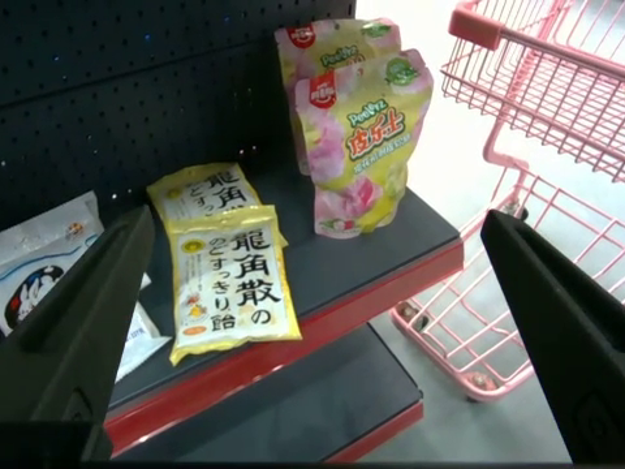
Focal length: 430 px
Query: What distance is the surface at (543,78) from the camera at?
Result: Roughly 19.7 in from the viewpoint.
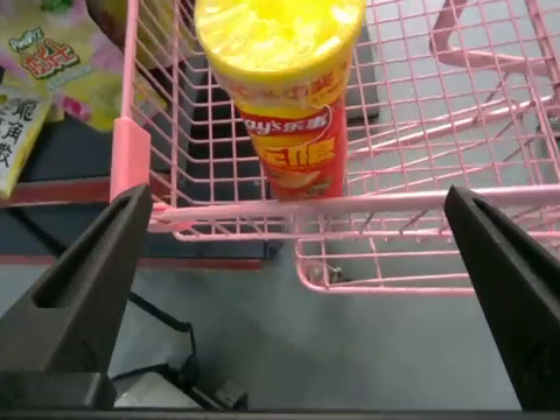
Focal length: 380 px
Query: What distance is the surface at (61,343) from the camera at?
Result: Roughly 2.6 in from the viewpoint.
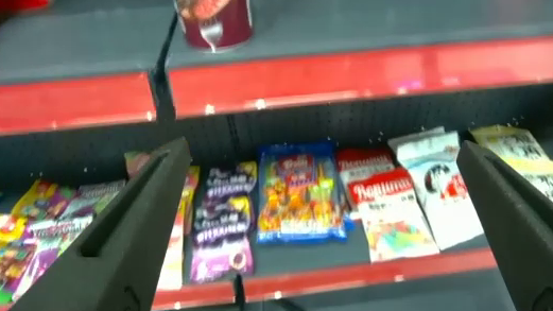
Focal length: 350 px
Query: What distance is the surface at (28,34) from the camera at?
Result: Roughly 15.0 in from the viewpoint.
